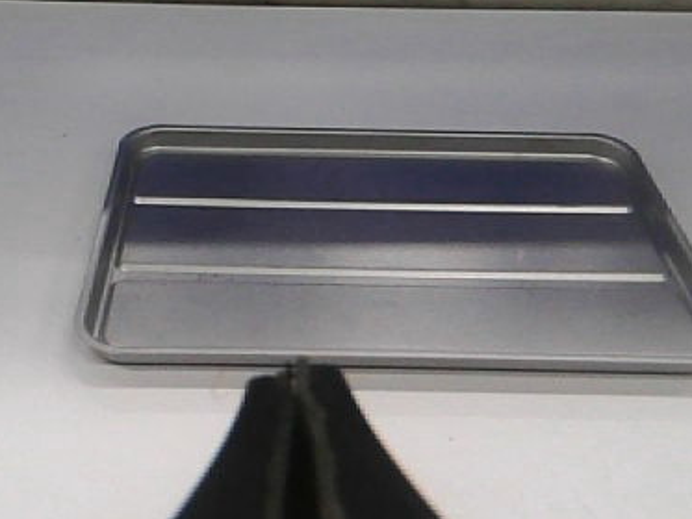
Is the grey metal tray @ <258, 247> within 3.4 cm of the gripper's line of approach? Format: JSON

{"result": false}

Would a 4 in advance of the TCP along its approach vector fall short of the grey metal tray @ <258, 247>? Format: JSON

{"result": true}

